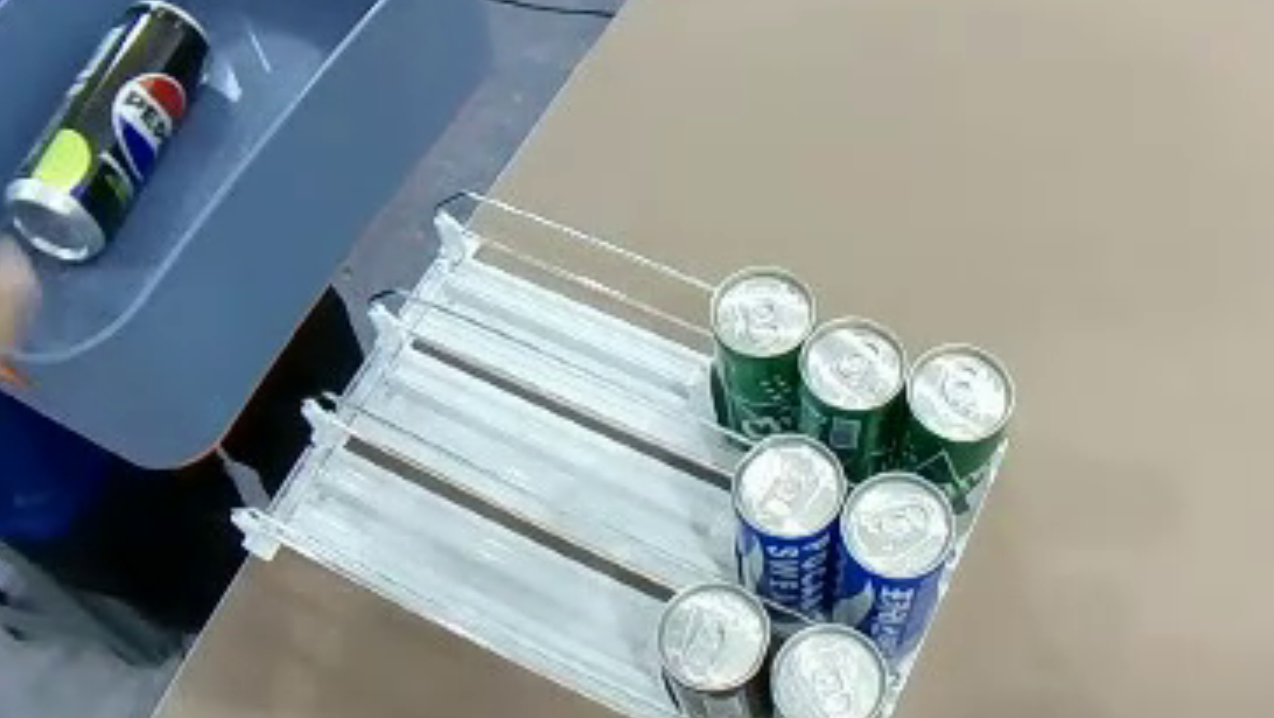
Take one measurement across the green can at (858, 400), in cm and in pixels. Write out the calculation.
Physical span ≈ 4.6 cm
Opposite edges: (804, 398), (901, 403)
Span in the image = √((901 - 804)² + (403 - 398)²) = 97 px
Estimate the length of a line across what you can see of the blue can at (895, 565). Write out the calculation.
Physical span ≈ 4.6 cm
Opposite edges: (843, 550), (940, 578)
Span in the image = √((940 - 843)² + (578 - 550)²) = 101 px
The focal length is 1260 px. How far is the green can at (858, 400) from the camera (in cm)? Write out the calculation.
Depth = focal length · physical span / span in the image = 1260 · 4.6 / 97 = 59.8 cm
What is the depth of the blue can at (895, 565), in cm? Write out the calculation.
Depth = focal length · physical span / span in the image = 1260 · 4.6 / 101 = 57.4 cm
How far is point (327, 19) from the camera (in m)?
0.588
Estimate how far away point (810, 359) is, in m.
0.601
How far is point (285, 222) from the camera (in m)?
0.477
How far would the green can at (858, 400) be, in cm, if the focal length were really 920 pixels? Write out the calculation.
Depth = focal length · physical span / span in the image = 920 · 4.6 / 97 = 43.6 cm
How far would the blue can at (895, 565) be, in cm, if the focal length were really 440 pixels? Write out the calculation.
Depth = focal length · physical span / span in the image = 440 · 4.6 / 101 = 20.0 cm
